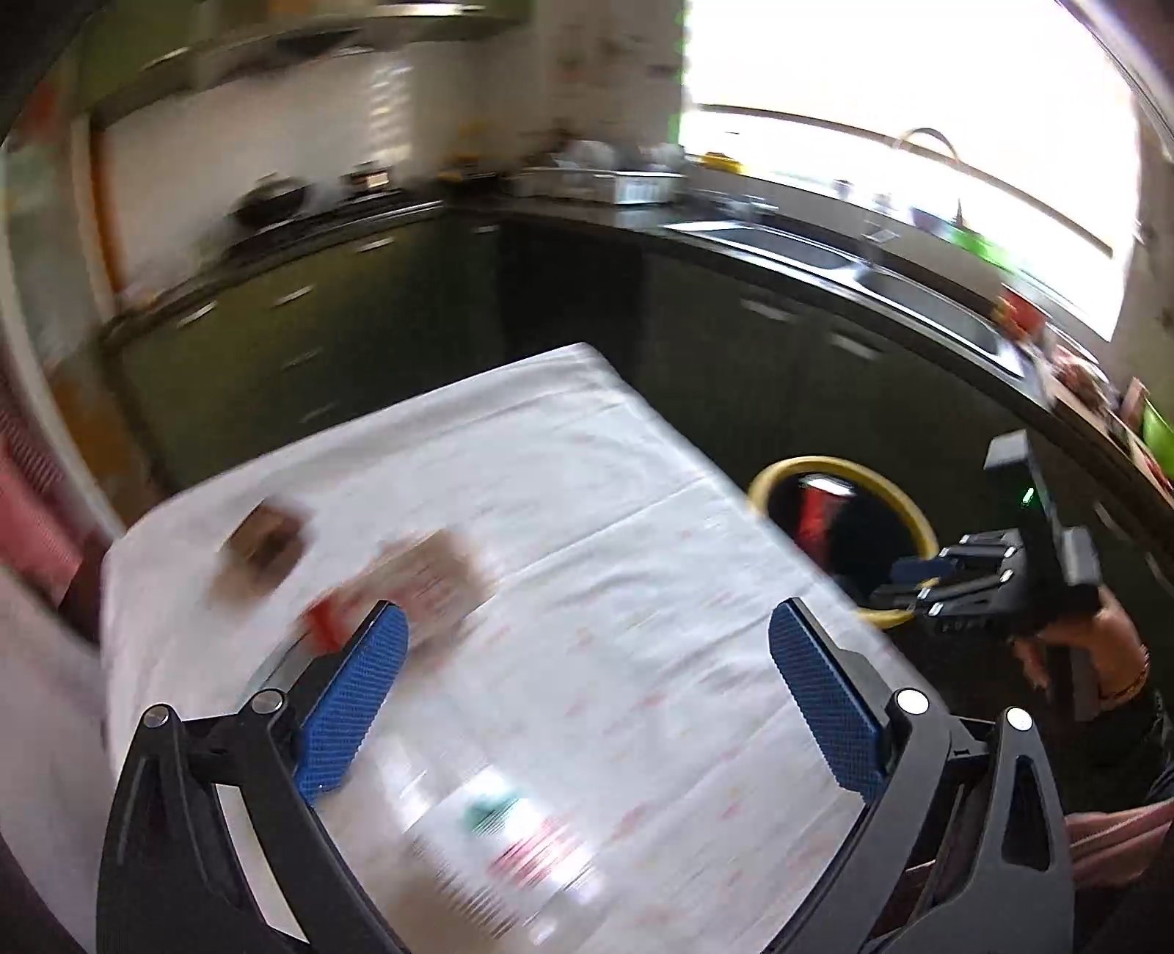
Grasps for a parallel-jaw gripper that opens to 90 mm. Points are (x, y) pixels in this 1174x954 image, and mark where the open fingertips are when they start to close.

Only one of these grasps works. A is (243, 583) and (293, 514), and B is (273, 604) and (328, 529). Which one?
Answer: A

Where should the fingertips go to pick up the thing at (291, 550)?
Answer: [[259, 592], [320, 525]]

